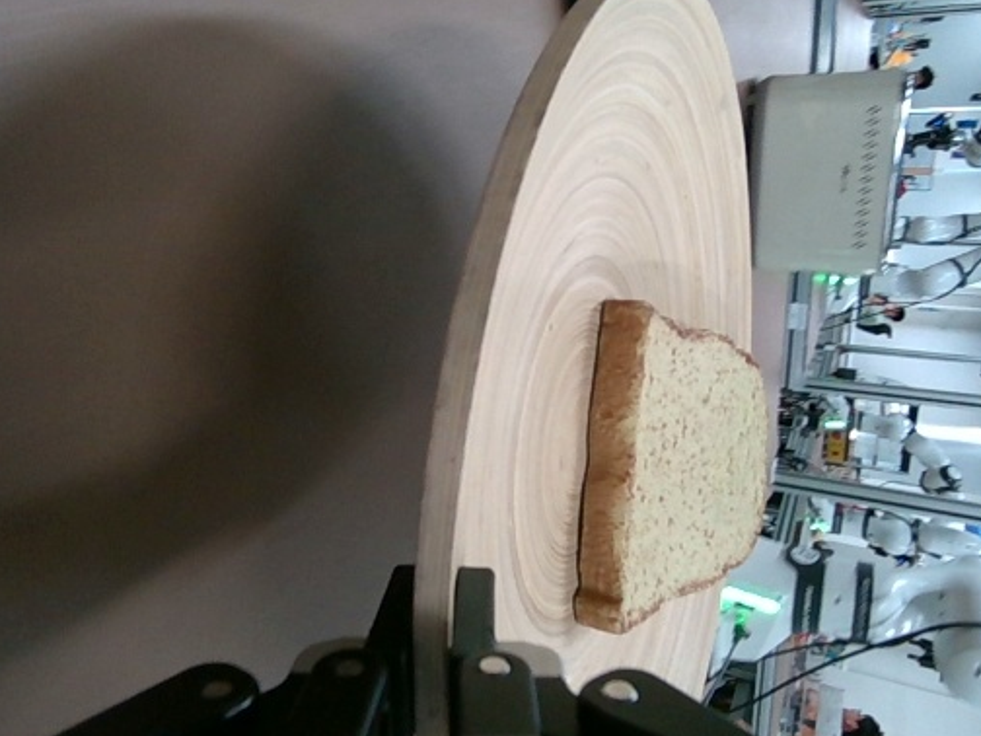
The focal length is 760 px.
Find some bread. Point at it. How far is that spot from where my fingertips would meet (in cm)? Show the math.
Where the fingertips would meet: pixel (439, 640), depth ≈ 16.4 cm
Bread: pixel (676, 464), depth ≈ 27.1 cm
Ahead = object depth - fingertip depth = 27.1 - 16.4 = 10.7 cm
Right of the fingertips ≈ 7.8 cm
Down from the fingertips ≈ -2.3 cm
Distance = sqrt(ahead^2 + right^2 + down^2) = sqrt(10.7^2 + 7.8^2 + (-2.3)^2) = 13.4 cm
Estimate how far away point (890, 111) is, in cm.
85.8
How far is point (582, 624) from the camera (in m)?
0.26
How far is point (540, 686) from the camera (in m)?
0.12
